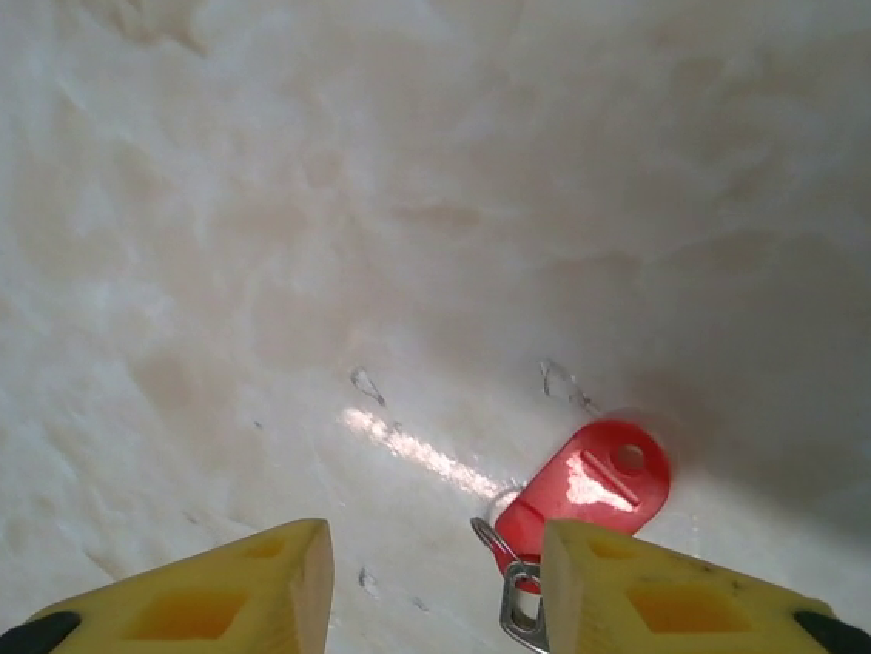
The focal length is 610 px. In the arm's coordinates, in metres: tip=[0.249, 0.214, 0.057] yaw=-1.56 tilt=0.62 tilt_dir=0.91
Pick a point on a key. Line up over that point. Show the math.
Key: pixel (589, 480)
Spot straight below the gripper: (539, 464)
Error right in the picture: about 0.011 m
Error up in the picture: about -0.001 m
Picture right, in the arm's axes = (cos(yaw), sin(yaw)) = (cos(-1.56), sin(-1.56)) = (0.011, -1.000)
Picture up, in the arm's axes = (-sin(yaw), cos(yaw)) = (1.000, 0.011)
Move = error right * picture right + error up * picture up = 0.011 * (0.011, -1.000) + (-0.001) * (1.000, 0.011) = (-0.001, -0.011) m
Goal = tip + move = (0.249, 0.214) + (-0.001, -0.011) = (0.248, 0.203) m
Distance to move = sqrt((-0.001)^2 + (-0.011)^2) = 0.011 m
Lined up to begin with (within 0.02 m)? 0.011 < 0.02, so yes
